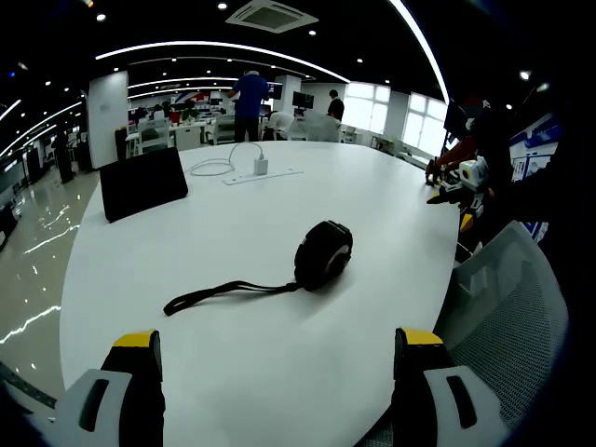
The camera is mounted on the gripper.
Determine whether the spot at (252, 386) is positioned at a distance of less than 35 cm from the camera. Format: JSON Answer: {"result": true}
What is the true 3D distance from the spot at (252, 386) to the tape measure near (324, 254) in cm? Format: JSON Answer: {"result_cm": 17.2}
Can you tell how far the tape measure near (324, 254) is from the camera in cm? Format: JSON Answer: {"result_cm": 23.3}
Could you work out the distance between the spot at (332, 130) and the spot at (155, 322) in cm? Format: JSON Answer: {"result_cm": 198.0}
